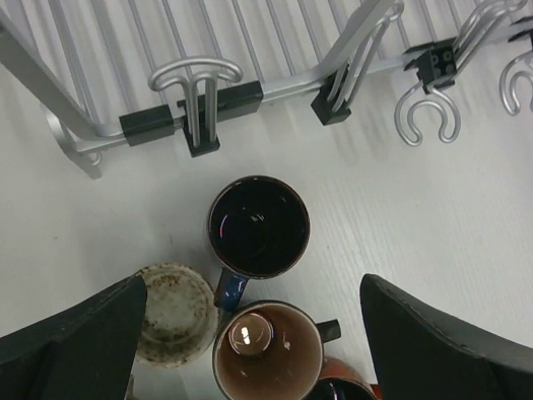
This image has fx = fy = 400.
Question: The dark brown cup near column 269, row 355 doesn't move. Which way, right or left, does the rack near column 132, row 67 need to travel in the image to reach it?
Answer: Right.

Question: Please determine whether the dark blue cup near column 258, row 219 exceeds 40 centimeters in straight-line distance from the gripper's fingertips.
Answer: No.

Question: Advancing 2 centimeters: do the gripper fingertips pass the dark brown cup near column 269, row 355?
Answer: No.

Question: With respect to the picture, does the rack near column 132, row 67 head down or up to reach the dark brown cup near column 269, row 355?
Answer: Down.

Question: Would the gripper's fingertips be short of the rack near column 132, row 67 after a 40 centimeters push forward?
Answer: No.

